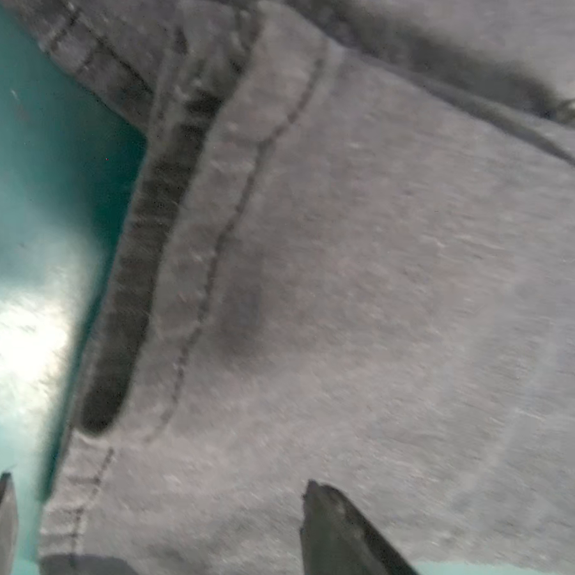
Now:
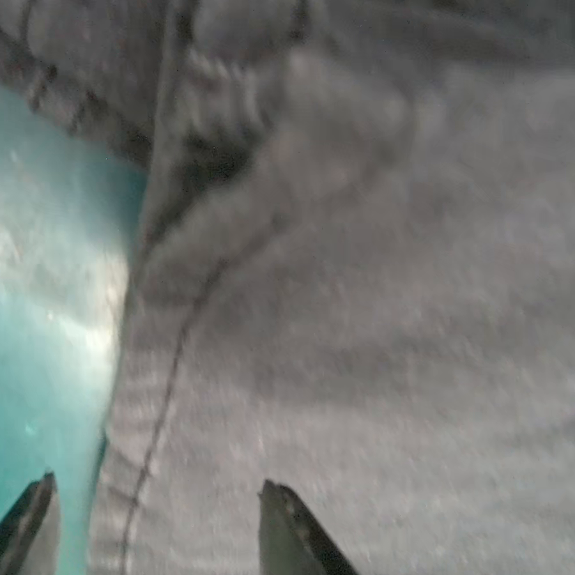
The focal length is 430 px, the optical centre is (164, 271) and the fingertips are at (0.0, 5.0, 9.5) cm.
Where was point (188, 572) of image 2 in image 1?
[135, 530]
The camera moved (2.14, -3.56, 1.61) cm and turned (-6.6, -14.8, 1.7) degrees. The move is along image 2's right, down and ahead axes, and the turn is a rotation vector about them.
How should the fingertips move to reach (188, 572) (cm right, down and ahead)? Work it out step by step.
Same point in image 1: (135, 530)
Lens distortion: small
Corrected for the turn = (135, 530) rotated by (6.6, 14.8, -1.7) degrees = (252, 469)
Disparity in y = 469 - 572 = -103 px
Pixels from centre = 469 - 271 = 198 px
Depth = (focal length * move down - pixels from centre * move ahead) / disparity = (430 * (-3.56) - 198 * 1.61) / (-103) = (-1530.8 - 318.78) / (-103) = -1849.58 / (-103) = 18.0 cm
Right of the camera ≈ 1.0 cm
Down from the camera ≈ 11.8 cm
From the fingertips = (right, down, depth) - fingertips = (1.0, 11.8, 18.0) - (0.0, 5.0, 9.5) = (1.0, 6.8, 8.5) cm
Between the fingers? no
